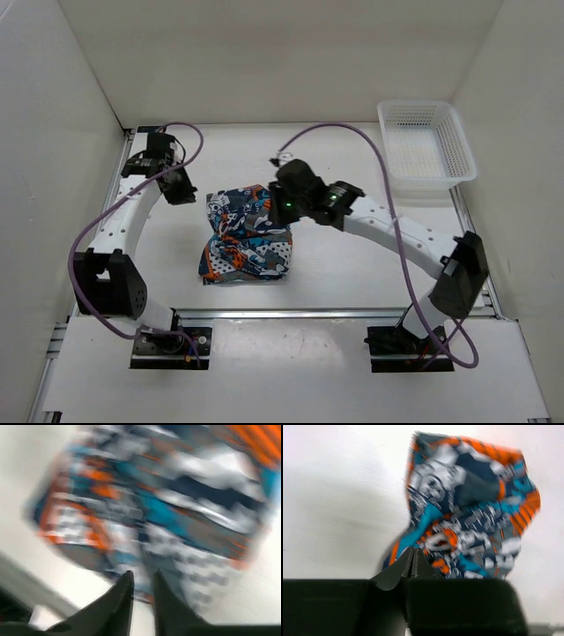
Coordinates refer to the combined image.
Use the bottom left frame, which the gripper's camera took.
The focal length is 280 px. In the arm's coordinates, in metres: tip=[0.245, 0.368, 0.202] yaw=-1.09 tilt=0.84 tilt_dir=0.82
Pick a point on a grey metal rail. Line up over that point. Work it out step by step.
Grey metal rail: pixel (0, 564)
Where the gripper would land: (201, 546)
Gap right in the picture ≈ -0.312 m
Gap up in the picture ≈ -0.043 m
Picture right, in the arm's axes = (cos(yaw), sin(yaw)) = (cos(-1.09), sin(-1.09)) = (0.462, -0.887)
Picture up, in the arm's axes = (-sin(yaw), cos(yaw)) = (0.887, 0.462)
Move = gap right * picture right + gap up * picture up = -0.312 * (0.462, -0.887) + (-0.043) * (0.887, 0.462) = (-0.182, 0.257) m
Goal = tip + move = (0.245, 0.368) + (-0.182, 0.257) = (0.063, 0.625) m
Length of the move = sqrt((-0.182)^2 + 0.257^2) = 0.315 m
Lined up before moving (within 0.02 m)? 0.315 >= 0.02, so no
